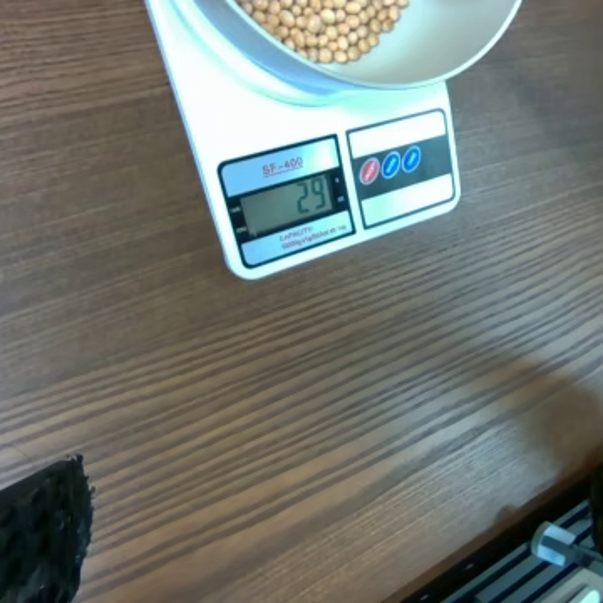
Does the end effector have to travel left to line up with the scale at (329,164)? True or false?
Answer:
true
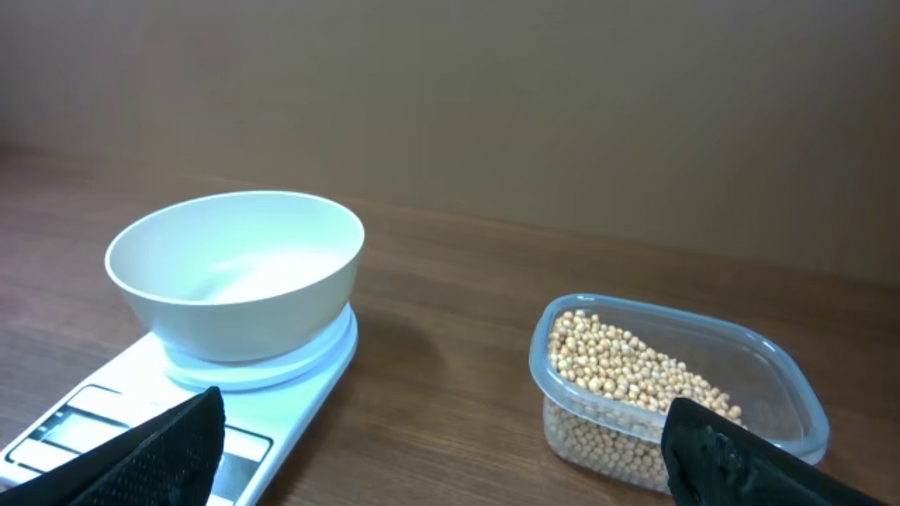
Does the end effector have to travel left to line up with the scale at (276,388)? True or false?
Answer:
true
